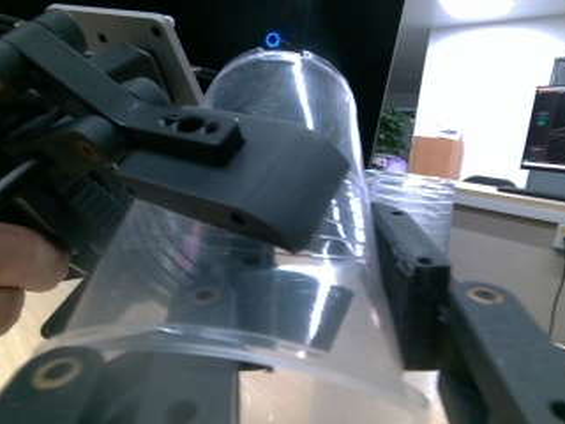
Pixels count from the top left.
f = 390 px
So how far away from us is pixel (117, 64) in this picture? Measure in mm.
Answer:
The distance between the lens and pixel (117, 64) is 139 millimeters.
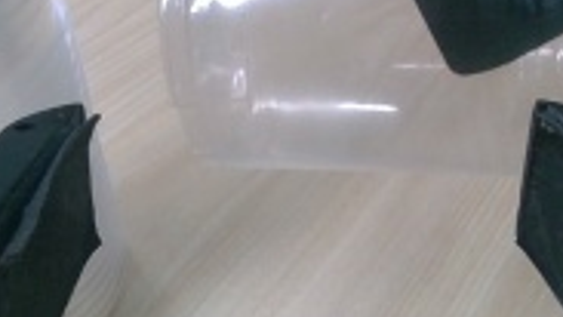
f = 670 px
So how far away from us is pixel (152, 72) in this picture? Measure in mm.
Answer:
The distance between the lens and pixel (152, 72) is 303 millimeters.
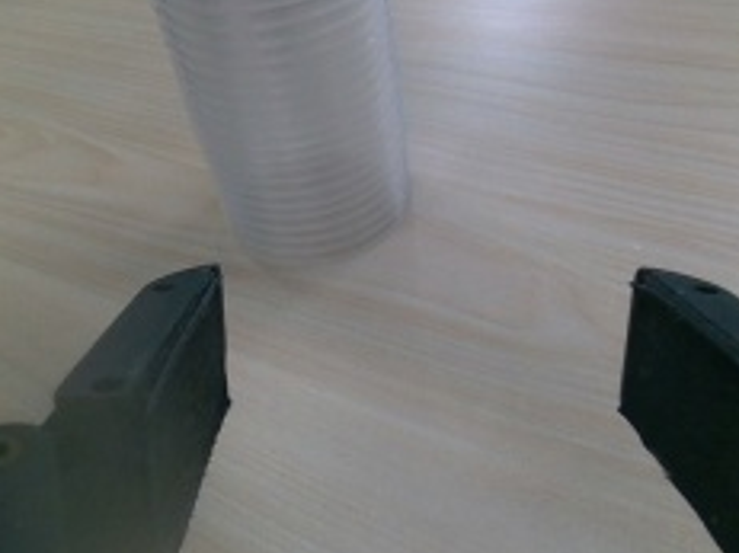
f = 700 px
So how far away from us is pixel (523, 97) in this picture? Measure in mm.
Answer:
The distance between the lens and pixel (523, 97) is 303 millimeters.
